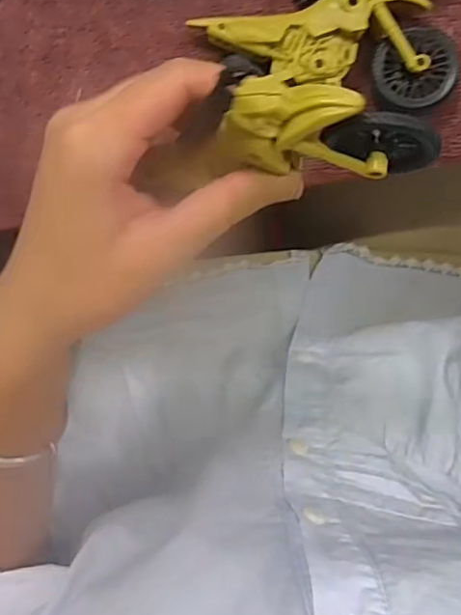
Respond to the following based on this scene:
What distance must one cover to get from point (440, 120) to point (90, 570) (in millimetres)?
261

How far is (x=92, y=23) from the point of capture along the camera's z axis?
0.863 feet

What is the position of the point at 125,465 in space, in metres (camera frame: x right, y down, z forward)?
(-0.073, 0.104, 0.403)

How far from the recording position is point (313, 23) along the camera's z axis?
24.9 cm

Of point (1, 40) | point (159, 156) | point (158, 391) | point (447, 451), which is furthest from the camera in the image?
point (158, 391)

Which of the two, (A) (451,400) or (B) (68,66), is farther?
(A) (451,400)

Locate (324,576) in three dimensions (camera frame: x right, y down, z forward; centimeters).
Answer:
(3.2, 9.5, 22.8)

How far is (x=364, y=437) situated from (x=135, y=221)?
23.9 centimetres

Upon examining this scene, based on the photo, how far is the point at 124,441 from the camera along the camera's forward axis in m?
0.42

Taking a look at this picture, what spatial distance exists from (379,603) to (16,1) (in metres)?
0.30

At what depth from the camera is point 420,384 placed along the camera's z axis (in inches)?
15.57

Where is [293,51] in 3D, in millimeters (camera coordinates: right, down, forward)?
(29, -118, 253)

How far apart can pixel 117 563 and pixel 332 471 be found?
5.16 inches

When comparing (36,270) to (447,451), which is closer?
(36,270)

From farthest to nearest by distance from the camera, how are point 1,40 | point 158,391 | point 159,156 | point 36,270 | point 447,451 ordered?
point 158,391
point 447,451
point 1,40
point 159,156
point 36,270

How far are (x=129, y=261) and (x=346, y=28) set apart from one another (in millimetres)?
149

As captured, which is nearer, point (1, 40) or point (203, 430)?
point (1, 40)

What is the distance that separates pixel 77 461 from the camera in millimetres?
414

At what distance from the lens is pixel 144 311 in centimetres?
44.3

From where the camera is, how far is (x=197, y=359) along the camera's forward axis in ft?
1.41

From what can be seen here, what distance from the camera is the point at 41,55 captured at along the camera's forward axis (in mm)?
265

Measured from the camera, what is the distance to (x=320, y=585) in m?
0.23

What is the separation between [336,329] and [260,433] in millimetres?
114
